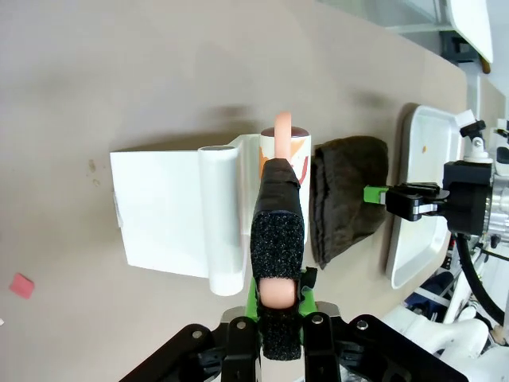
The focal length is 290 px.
Query: The white roll at pixel (218, 161): how wide? Tell me briefly.
Result: About 0.023 metres.
